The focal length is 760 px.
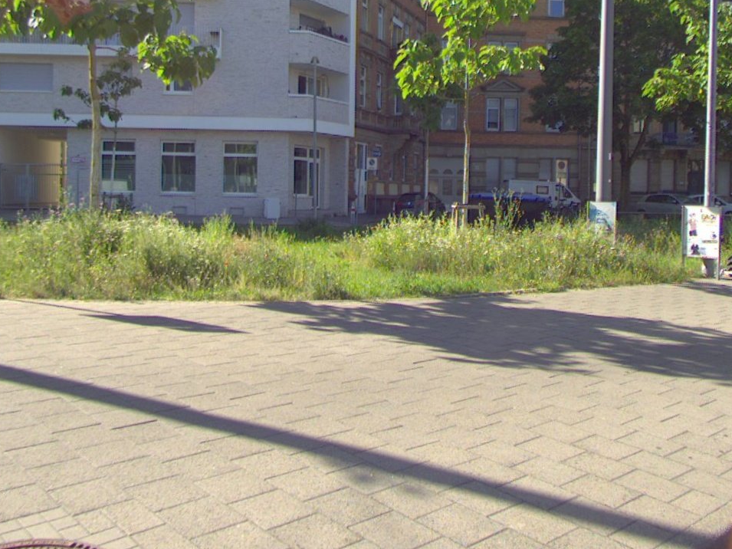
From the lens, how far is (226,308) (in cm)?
809

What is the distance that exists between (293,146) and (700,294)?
25.7 meters

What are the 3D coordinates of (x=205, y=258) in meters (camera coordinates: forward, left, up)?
(10.29, 2.20, 0.21)

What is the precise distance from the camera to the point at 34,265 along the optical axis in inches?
366

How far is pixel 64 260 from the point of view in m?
9.49

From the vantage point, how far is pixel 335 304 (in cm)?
872

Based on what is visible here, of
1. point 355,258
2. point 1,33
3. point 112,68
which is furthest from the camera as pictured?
point 112,68

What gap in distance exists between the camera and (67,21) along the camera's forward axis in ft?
30.2

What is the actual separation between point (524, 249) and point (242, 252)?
463cm

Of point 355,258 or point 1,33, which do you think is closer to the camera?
point 1,33

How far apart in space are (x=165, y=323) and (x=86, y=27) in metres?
4.59

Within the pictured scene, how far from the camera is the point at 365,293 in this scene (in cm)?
959

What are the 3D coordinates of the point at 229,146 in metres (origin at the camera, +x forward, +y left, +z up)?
(34.16, 6.28, 5.61)

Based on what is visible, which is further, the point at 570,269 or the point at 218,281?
the point at 570,269

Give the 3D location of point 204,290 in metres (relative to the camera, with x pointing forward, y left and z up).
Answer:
(9.05, 1.94, -0.19)

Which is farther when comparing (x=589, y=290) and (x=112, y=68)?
(x=112, y=68)

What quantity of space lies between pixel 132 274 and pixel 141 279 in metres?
0.14

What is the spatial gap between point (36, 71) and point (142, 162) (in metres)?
6.02

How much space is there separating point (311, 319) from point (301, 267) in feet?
8.90

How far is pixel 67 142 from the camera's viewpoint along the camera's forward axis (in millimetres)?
33109

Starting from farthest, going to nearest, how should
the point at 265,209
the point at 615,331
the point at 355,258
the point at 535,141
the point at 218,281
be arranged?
the point at 535,141 → the point at 265,209 → the point at 355,258 → the point at 218,281 → the point at 615,331

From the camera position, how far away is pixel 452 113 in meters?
49.5

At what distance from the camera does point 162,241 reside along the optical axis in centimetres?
1013
